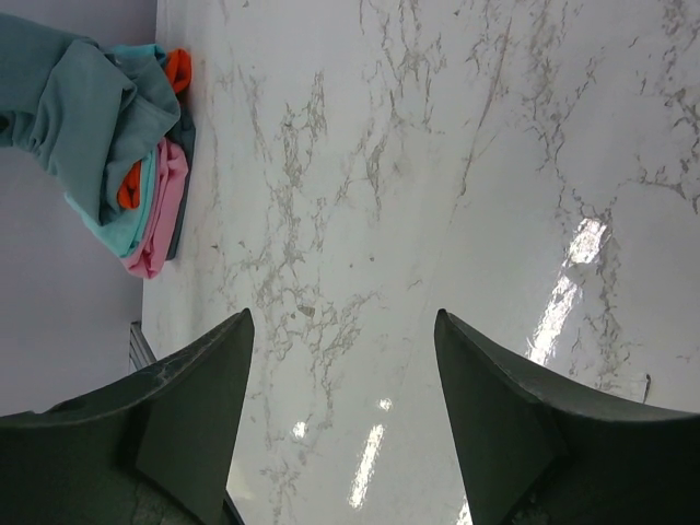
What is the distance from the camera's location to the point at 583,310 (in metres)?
0.187

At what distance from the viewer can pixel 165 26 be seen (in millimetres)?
578

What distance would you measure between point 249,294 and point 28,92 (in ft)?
1.179

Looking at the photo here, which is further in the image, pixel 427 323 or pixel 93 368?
pixel 93 368

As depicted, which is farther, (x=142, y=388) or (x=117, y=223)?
(x=117, y=223)

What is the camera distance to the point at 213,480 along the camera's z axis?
106 millimetres

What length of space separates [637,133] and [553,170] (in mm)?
34

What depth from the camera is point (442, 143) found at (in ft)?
0.786

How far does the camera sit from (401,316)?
27.2cm

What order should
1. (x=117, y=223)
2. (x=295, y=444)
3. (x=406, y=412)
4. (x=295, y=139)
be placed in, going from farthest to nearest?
(x=117, y=223), (x=295, y=444), (x=295, y=139), (x=406, y=412)

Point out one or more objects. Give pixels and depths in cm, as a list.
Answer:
- grey-blue t-shirt (77, 104): 48.5 cm

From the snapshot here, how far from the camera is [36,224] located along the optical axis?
675mm

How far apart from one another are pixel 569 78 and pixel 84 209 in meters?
0.533

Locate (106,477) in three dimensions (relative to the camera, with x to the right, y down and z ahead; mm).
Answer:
(-34, 31, 60)

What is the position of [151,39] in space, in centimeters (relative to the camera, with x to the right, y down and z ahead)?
(-30.7, -34.9, 66.0)

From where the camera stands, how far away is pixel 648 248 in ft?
0.548

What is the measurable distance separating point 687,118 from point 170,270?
614 millimetres

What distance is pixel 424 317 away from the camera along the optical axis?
0.258 meters
